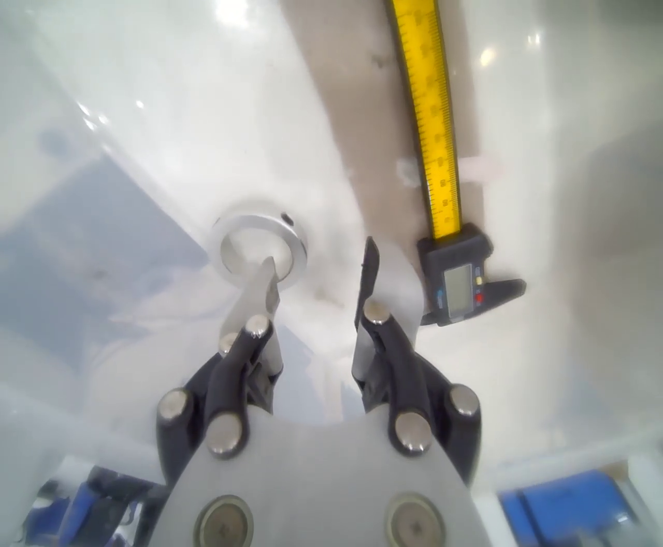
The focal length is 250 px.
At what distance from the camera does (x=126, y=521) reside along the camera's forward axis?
1283mm

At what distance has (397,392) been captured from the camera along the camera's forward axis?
6.5 centimetres

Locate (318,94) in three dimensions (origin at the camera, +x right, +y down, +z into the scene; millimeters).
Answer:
(-2, -67, 95)

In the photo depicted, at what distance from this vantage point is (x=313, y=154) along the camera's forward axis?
10.9cm

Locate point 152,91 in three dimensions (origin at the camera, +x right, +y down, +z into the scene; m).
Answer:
(-0.067, -0.068, 0.093)

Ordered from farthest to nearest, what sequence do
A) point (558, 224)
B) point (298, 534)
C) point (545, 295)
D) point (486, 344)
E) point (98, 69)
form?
point (486, 344) → point (545, 295) → point (558, 224) → point (98, 69) → point (298, 534)

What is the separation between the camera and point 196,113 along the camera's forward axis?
0.323 ft

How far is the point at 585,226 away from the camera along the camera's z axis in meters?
0.13

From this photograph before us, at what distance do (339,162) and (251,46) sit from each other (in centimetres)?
5.3

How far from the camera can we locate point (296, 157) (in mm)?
110

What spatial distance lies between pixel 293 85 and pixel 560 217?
0.506 feet

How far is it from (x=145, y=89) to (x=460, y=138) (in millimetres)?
131

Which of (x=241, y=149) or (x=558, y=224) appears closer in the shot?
(x=241, y=149)

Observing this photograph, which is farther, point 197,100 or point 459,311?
point 459,311

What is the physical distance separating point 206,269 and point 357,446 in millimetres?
123

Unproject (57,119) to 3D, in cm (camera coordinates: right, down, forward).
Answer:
(-11.4, -6.2, 9.6)

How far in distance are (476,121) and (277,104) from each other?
84 mm

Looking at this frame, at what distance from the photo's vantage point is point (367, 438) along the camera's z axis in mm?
57

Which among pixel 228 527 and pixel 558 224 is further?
pixel 558 224

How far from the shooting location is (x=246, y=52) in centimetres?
8.7

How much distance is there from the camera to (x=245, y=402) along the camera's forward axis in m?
0.07

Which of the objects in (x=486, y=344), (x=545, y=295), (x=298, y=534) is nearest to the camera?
(x=298, y=534)
